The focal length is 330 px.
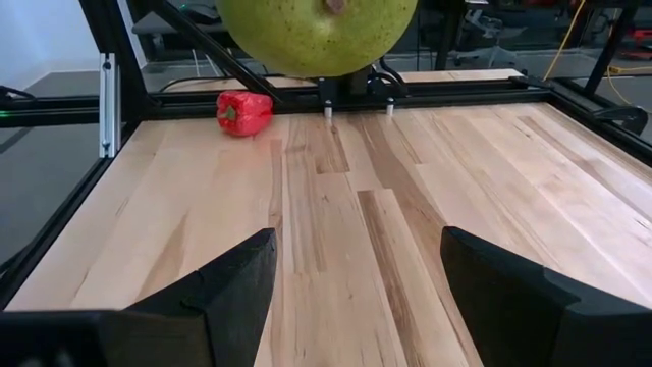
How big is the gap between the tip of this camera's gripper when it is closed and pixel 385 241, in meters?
0.229

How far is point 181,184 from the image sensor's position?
15.78 inches

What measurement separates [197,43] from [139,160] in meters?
0.189

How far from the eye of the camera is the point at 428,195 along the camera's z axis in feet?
1.279

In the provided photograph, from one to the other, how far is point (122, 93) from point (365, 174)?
389 millimetres

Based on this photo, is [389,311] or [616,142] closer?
[389,311]

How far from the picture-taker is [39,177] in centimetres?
40.9

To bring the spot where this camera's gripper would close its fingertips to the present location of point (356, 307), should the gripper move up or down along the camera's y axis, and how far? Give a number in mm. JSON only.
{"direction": "down", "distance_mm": 83}

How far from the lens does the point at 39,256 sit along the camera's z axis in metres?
0.307

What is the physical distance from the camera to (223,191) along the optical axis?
391mm

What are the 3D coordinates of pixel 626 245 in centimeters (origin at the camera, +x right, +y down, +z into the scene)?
(29.5, 6.2, 33.0)

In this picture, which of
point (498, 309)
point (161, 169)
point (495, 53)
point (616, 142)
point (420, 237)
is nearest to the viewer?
point (498, 309)

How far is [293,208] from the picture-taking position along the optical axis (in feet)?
1.209

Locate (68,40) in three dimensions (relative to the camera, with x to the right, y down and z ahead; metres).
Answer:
(-2.190, -1.187, 2.703)

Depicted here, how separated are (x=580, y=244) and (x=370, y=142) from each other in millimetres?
277

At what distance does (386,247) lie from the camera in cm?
32.5

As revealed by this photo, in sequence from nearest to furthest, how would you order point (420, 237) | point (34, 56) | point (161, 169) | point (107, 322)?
point (107, 322), point (420, 237), point (161, 169), point (34, 56)

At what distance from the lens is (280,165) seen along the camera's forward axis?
1.424ft

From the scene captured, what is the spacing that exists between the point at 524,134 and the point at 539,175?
0.370ft

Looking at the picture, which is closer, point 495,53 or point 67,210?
point 67,210

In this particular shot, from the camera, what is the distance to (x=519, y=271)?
0.072m

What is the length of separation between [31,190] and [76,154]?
7.7 centimetres

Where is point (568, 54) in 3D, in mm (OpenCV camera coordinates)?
(2447, -1347, 3407)

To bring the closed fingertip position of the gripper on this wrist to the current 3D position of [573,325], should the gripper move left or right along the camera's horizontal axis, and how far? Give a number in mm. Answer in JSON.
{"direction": "right", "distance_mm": 30}

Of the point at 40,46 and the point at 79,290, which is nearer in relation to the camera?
the point at 79,290

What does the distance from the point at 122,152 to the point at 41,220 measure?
0.448ft

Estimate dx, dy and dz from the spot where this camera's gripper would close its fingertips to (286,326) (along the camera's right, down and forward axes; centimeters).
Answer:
(-4.7, 9.3, 14.9)
